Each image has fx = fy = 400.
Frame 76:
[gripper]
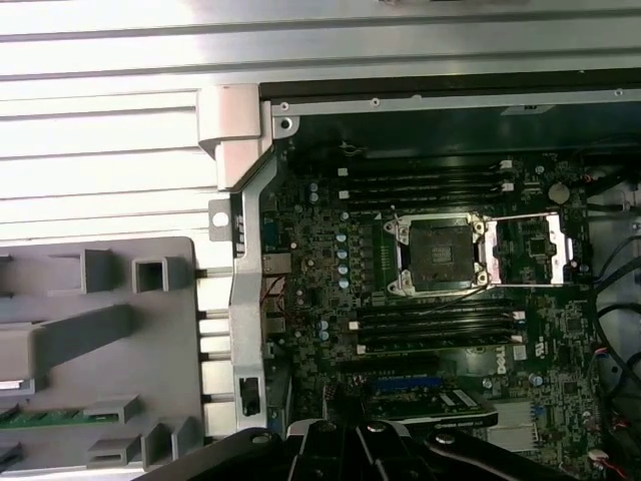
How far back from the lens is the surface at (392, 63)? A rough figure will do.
39 centimetres
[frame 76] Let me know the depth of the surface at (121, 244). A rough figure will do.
38 centimetres
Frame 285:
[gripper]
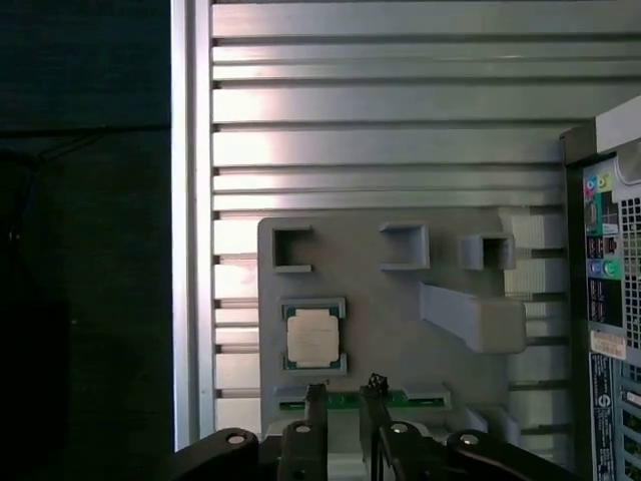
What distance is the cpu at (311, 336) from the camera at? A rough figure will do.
33 centimetres
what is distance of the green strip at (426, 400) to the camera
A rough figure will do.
33 centimetres
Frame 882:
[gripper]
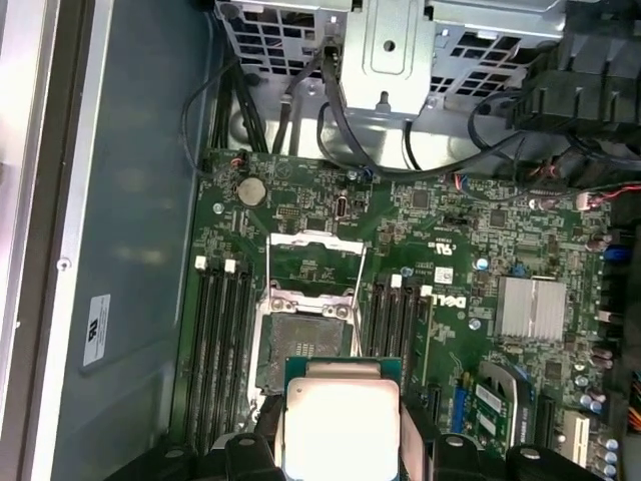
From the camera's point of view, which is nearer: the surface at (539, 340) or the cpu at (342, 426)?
The cpu at (342, 426)
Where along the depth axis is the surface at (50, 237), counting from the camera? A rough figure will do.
14 centimetres
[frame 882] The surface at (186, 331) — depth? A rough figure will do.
29 centimetres
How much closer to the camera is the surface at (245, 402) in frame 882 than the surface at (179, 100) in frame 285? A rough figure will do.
7 centimetres
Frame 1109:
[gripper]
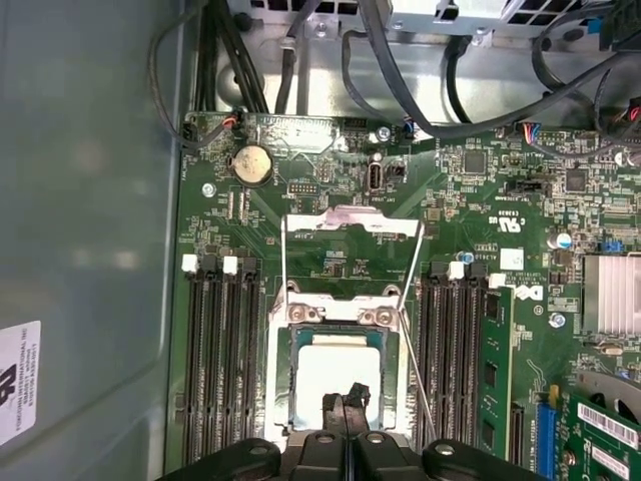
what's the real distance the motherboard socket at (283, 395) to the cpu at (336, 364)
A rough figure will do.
3 centimetres
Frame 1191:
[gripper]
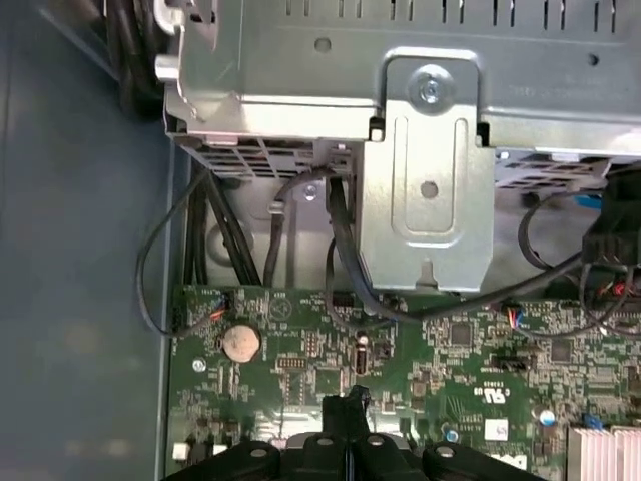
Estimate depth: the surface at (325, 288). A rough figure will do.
23 centimetres
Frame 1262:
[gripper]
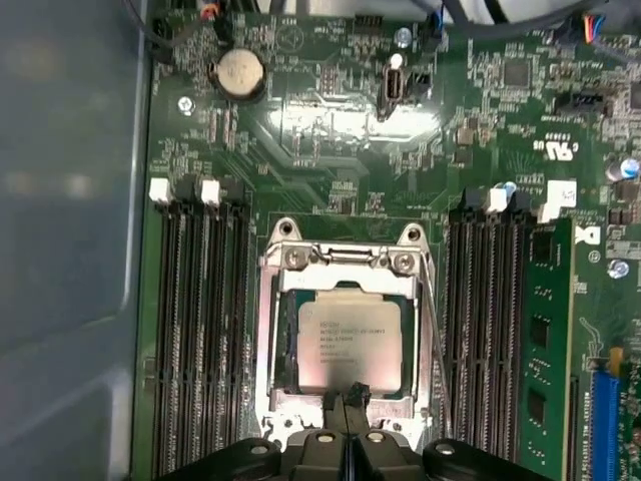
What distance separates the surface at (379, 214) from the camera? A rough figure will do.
18 centimetres
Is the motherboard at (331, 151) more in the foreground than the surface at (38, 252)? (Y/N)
N
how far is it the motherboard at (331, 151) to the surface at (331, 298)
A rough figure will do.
6 centimetres
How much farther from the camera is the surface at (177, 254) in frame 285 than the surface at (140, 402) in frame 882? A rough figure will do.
12 centimetres
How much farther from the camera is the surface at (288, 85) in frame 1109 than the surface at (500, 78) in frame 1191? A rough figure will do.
9 centimetres
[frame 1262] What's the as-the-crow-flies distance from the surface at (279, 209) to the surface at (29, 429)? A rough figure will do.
11 centimetres
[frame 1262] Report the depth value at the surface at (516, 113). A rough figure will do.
18 centimetres
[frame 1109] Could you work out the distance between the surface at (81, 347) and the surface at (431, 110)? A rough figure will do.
21 centimetres
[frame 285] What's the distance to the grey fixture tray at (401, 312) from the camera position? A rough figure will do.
35 centimetres
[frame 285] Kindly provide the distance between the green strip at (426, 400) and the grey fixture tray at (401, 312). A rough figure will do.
7 centimetres
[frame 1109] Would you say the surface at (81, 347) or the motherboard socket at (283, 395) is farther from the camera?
The motherboard socket at (283, 395)
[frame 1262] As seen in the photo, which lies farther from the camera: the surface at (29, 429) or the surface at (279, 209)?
The surface at (279, 209)
